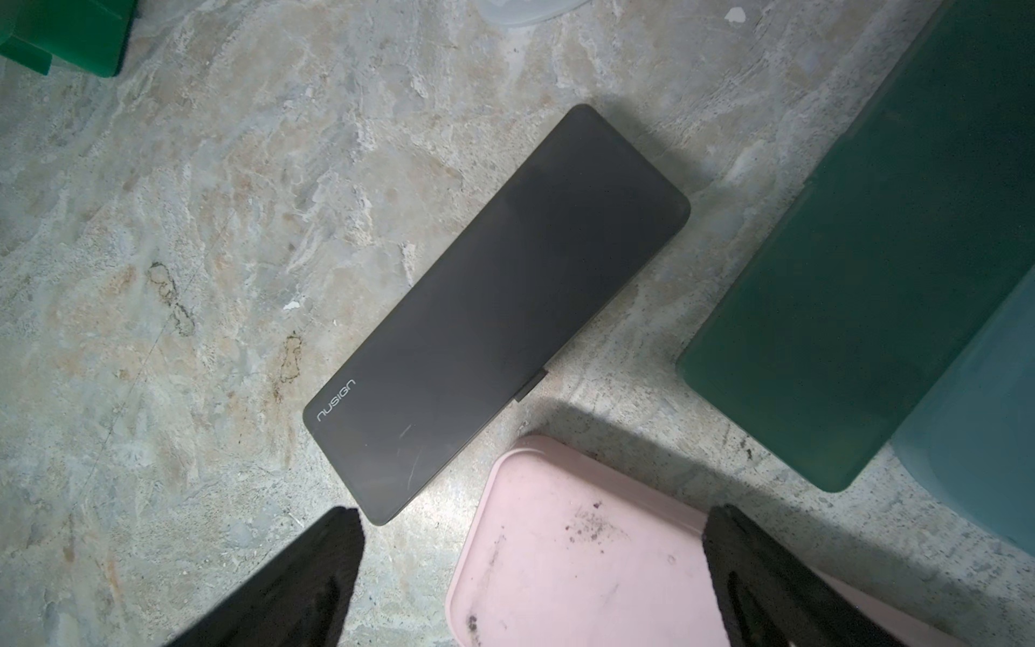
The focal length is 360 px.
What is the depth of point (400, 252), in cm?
20.2
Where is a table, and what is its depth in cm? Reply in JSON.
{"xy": [168, 224], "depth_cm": 24.0}
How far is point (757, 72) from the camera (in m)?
0.165
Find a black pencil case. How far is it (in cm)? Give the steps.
Position in the image: (499, 313)
Opposite edges: (339, 475), (640, 153)
Size in pixels = √((640 − 339)² + (475 − 153)²) = 441 px
Physical size ≈ 19.4 cm
Depth = focal length × physical size ÷ size in pixels = 360 × 19.4 ÷ 441 = 15.8 cm
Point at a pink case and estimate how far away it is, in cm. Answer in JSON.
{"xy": [588, 561], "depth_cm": 14.4}
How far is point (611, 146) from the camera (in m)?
0.154
